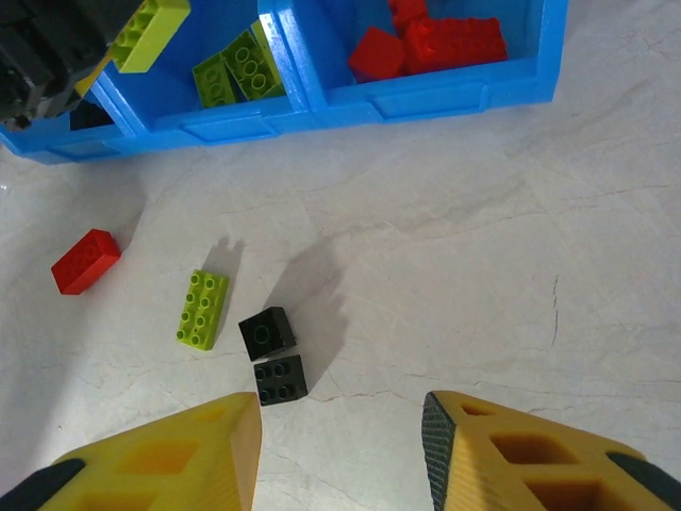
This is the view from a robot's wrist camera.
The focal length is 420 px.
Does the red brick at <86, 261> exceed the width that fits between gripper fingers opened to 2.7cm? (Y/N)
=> Y.
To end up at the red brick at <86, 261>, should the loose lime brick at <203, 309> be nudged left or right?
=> Left.
